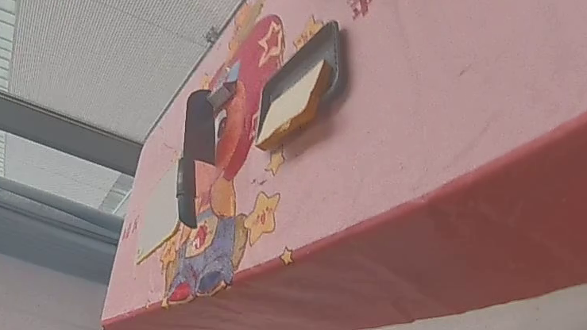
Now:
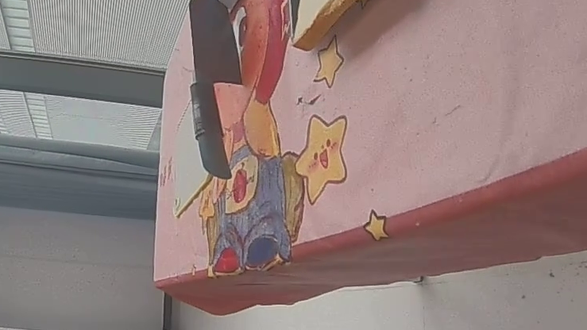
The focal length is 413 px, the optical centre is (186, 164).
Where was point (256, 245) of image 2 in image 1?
[207, 277]
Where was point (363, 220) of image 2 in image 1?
[280, 253]
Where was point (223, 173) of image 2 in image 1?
[191, 225]
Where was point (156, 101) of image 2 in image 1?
[119, 164]
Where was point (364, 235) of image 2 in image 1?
[279, 262]
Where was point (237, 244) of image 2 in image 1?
[192, 278]
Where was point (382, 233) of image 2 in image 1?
[289, 260]
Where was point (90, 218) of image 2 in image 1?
[31, 267]
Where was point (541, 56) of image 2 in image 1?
[374, 170]
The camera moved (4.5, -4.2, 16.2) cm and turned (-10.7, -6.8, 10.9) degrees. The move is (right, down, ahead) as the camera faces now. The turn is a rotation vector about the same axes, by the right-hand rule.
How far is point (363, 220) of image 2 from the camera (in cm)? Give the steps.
Match in image 1: (280, 253)
Lens distortion: too large to triangulate
Depth ≈ 23.1 cm
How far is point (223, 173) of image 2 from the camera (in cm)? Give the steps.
Match in image 1: (191, 225)
Lens distortion: small
Without the rotation = (191, 225) rotated by (10.7, 6.8, -10.9) degrees = (244, 141)
Parallax in y = 141 − 173 = -32 px
Pixels from centre = 141 − 164 = -23 px
Depth = (focal length × move down − pixels from centre × move ahead) ÷ parallax = (413 × (-4.2) − (-23) × 16.2) ÷ (-32) = (-1734.6 − (-372.6)) ÷ (-32) = -1362 ÷ (-32) = 42.6 cm
